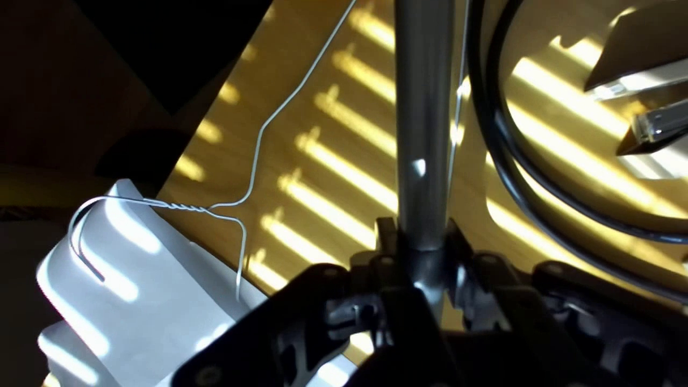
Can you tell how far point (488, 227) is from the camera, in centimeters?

24.8 cm

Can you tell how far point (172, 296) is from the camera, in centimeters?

24.3 cm

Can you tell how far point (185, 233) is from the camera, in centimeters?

26.1 cm

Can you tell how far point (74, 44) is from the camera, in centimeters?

109.6 cm

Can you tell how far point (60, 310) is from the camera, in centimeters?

24.2 cm

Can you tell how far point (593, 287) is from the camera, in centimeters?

11.0 cm

